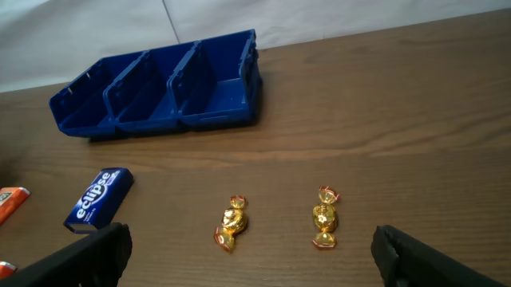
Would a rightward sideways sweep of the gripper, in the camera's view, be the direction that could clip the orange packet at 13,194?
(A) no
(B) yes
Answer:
(A) no
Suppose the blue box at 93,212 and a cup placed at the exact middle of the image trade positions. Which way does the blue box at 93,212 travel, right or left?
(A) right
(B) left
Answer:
(A) right
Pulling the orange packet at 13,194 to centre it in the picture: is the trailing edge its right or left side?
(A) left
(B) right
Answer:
(A) left
